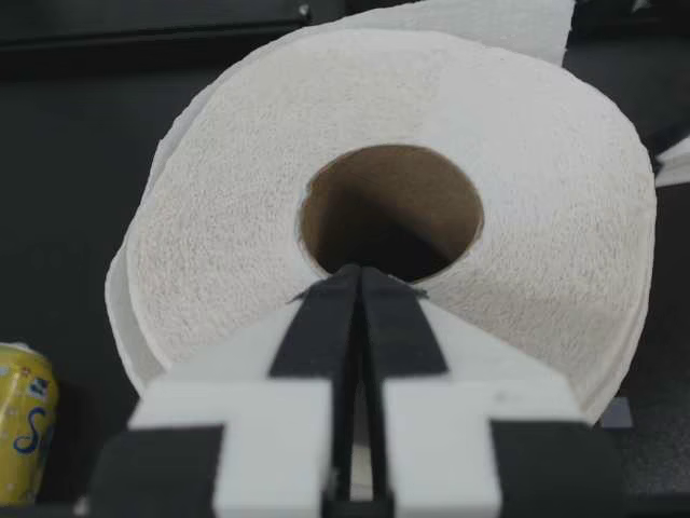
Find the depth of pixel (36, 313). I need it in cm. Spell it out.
forty-one centimetres
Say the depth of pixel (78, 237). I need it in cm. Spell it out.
forty-three centimetres
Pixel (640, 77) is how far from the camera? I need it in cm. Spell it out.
forty-six centimetres
